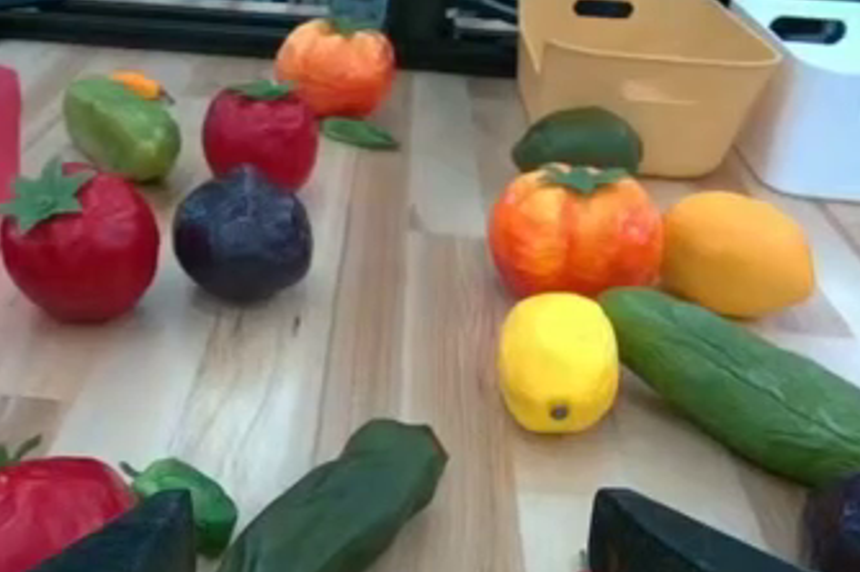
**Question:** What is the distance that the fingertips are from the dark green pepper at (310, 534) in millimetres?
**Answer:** around 138 millimetres

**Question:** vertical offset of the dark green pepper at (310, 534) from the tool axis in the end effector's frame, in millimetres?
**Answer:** down 68 millimetres

